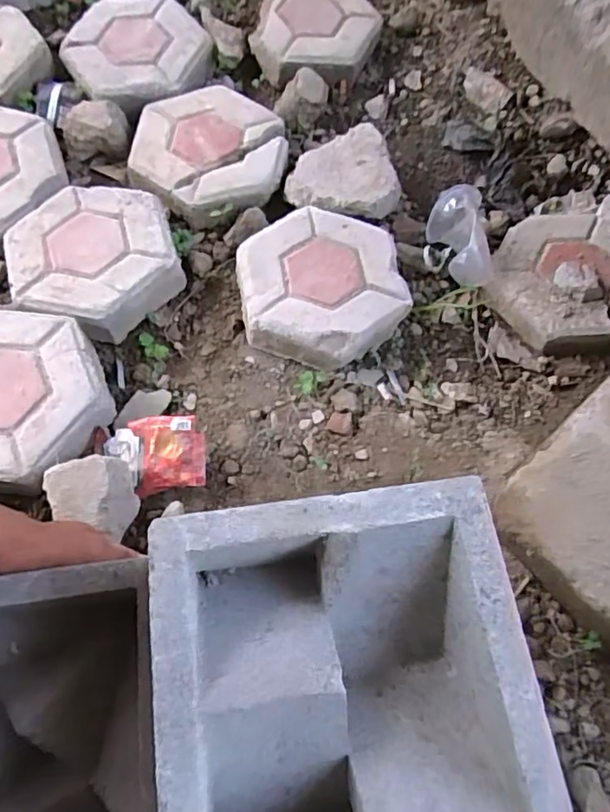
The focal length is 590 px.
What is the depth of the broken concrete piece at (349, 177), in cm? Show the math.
Edges: (284, 185), (400, 185)
Actual size ≈ 16.0 cm
Size in the image = 400 − 284 = 116 px
Depth = focal length × actual size / size in the image = 590 × 16.0 / 116 = 81.4 cm
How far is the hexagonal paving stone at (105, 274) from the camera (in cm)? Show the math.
Edges: (6, 273), (184, 273)
Actual size ≈ 22.4 cm
Size in the image = 184 − 6 = 178 px
Depth = focal length × actual size / size in the image = 590 × 22.4 / 178 = 74.2 cm
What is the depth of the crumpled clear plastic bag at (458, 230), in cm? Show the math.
Edges: (456, 185), (472, 288)
Actual size ≈ 13.6 cm
Size in the image = √((472 − 456)² + (288 − 185)²) = 104 px
Depth = focal length × actual size / size in the image = 590 × 13.6 / 104 = 77.2 cm
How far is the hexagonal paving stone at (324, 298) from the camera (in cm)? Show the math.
Edges: (238, 288), (408, 288)
Actual size ≈ 21.5 cm
Size in the image = 408 − 238 = 170 px
Depth = focal length × actual size / size in the image = 590 × 21.5 / 170 = 74.6 cm
